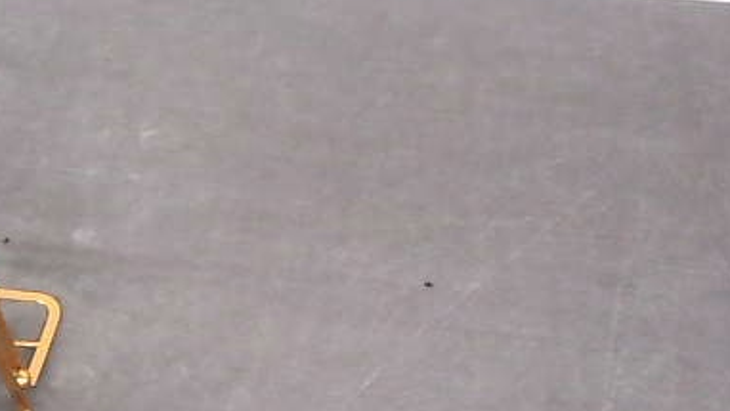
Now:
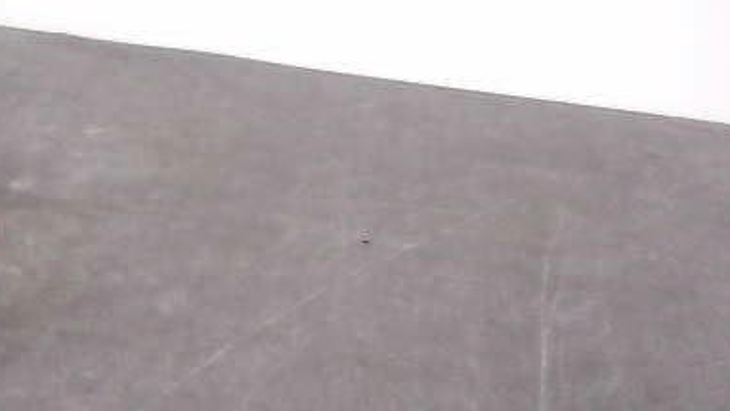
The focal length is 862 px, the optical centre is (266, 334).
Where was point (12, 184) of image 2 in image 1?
[74, 236]
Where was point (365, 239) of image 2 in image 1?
[428, 281]
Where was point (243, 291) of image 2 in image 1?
[305, 377]
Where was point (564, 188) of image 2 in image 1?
[651, 163]
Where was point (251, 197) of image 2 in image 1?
[311, 225]
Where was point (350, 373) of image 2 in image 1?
out of view
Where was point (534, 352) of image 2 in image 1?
out of view
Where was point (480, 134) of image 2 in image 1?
[564, 76]
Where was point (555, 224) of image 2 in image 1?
[634, 231]
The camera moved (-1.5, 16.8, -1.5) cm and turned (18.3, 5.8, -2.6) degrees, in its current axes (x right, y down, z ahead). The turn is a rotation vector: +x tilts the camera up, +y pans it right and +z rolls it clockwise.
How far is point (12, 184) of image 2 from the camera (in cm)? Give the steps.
Match in image 1: (74, 236)
Lens distortion: small
With the camera's turn undone = (74, 236) rotated by (-18.3, -5.8, 2.6) degrees = (-26, 504)
Disparity in y = 504 − 184 = 320 px
Pixels from centre = 504 − 334 = 170 px
Depth = (focal length × move down − pixels from centre × move ahead) ÷ disparity = (862 × 16.8 − 170 × (-1.5)) ÷ 320 = (14481.6 − (-255)) ÷ 320 = 14736.6 ÷ 320 = 46.1 cm
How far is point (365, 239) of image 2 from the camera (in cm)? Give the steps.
Match in image 1: (428, 281)
Lens distortion: small
With the camera's turn undone = (428, 281) rotated by (-18.3, -5.8, 2.6) degrees = (338, 566)
Disparity in y = 566 − 239 = 327 px
Pixels from centre = 566 − 334 = 232 px
Depth = (focal length × move down − pixels from centre × move ahead) ÷ disparity = (862 × 16.8 − 232 × (-1.5)) ÷ 327 = (14481.6 − (-348)) ÷ 327 = 14829.6 ÷ 327 = 45.4 cm
